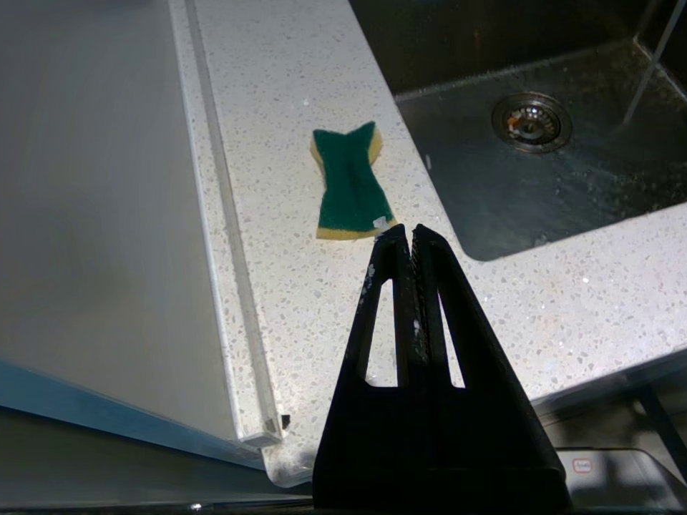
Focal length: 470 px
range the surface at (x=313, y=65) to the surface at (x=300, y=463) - 356 mm
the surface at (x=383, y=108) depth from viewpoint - 427 mm
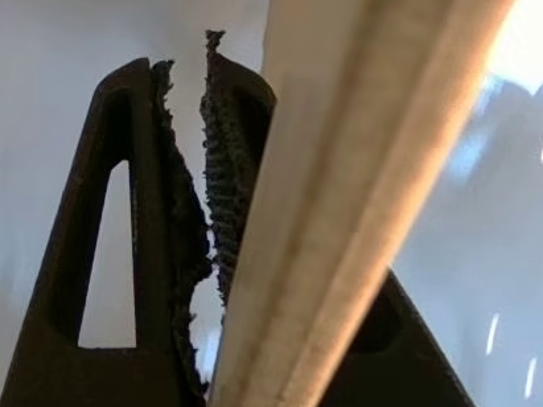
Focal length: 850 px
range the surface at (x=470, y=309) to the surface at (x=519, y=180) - 97 mm
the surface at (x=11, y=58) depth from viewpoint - 646 mm
